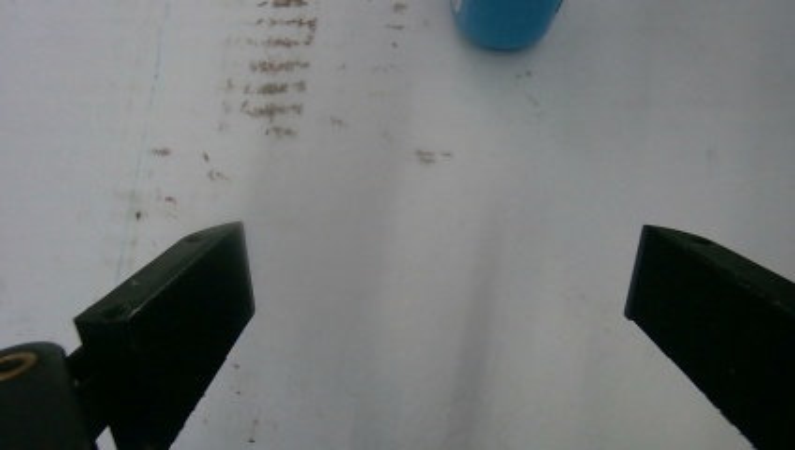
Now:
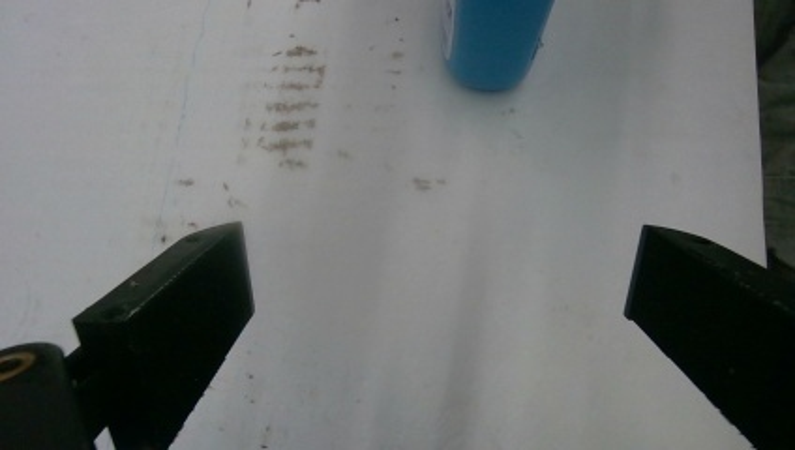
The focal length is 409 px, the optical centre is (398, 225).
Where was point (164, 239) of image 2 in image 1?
[138, 215]
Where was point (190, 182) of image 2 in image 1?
[166, 152]
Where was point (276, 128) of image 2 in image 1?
[262, 91]
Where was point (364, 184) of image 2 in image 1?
[361, 156]
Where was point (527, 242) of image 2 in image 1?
[542, 224]
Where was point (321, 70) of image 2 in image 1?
[312, 24]
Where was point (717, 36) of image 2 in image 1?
out of view
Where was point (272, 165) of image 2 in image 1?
[258, 134]
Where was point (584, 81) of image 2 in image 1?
[612, 41]
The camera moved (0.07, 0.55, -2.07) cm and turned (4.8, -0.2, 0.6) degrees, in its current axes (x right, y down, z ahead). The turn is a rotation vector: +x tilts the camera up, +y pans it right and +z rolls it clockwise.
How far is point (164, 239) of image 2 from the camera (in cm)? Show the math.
Same point in image 1: (138, 215)
Lens distortion: small
With the camera's turn undone = (138, 215) rotated by (-4.8, 0.2, -0.6) degrees = (140, 252)
Parallax in x = 140 − 164 = -24 px
Pixels from centre = 140 − 398 = -258 px
Depth = (focal length × move right − pixels from centre × move ahead) ÷ parallax = (409 × 0.07 − (-258) × (-2.07)) ÷ (-24) = (28.63 − 534.06) ÷ (-24) = -505.43 ÷ (-24) = 21.1 cm
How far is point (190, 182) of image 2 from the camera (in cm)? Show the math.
Same point in image 1: (166, 152)
Lens distortion: small
With the camera's turn undone = (166, 152) rotated by (-4.8, 0.2, -0.6) degrees = (170, 189)
Parallax in x = 170 − 190 = -20 px
Pixels from centre = 170 − 398 = -228 px
Depth = (focal length × move right − pixels from centre × move ahead) ÷ parallax = (409 × 0.07 − (-228) × (-2.07)) ÷ (-20) = (28.63 − 471.96) ÷ (-20) = -443.33 ÷ (-20) = 22.2 cm
